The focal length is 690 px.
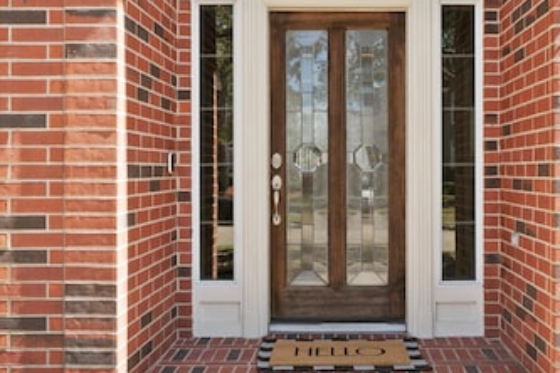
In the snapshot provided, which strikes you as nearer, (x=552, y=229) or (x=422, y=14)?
(x=552, y=229)

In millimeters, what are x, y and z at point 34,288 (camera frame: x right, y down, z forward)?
(-1162, 487, 3402)

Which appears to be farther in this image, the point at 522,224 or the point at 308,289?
the point at 308,289

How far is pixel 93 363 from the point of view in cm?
336

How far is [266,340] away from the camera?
14.5ft

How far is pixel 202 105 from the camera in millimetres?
4557

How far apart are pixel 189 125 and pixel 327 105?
939mm

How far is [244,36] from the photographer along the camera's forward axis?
178 inches

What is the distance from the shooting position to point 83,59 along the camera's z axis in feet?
11.1

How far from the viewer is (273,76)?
4751mm

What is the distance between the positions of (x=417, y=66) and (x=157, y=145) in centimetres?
172

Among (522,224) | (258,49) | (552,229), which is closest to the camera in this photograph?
(552,229)

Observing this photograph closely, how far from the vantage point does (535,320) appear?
3540 mm

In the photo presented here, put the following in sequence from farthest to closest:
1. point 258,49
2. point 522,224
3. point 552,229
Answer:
1. point 258,49
2. point 522,224
3. point 552,229

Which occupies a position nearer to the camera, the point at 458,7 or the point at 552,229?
the point at 552,229

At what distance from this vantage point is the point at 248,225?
453 cm

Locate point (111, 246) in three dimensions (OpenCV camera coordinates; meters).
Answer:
(-0.79, 0.29, 3.36)

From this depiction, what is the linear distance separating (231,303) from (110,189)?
146 cm

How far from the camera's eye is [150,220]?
13.0ft

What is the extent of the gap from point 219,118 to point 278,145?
45 cm

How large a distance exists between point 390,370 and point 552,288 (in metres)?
1.04

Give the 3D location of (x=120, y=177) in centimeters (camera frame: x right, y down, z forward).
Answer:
(-76, -4, 340)

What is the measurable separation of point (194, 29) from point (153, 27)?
54cm
